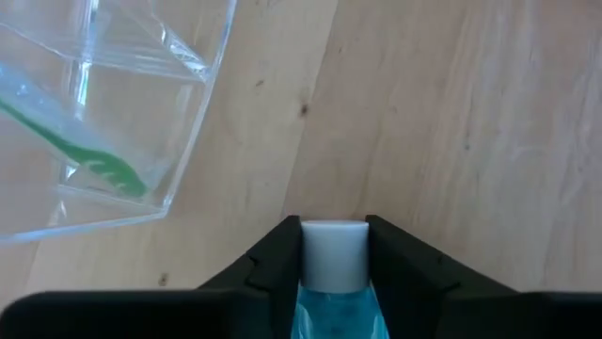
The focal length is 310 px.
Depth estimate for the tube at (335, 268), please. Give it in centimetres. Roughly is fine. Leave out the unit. 9
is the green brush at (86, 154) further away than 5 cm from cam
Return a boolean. True
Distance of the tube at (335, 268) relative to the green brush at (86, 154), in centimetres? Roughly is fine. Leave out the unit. 10
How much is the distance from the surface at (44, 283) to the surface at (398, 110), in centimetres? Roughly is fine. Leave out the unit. 15
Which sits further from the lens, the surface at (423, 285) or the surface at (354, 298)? surface at (354, 298)
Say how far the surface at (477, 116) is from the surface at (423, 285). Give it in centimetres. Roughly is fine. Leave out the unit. 7
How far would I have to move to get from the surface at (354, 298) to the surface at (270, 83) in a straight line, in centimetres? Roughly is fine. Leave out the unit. 8
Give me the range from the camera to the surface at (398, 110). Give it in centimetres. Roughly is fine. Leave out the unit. 11
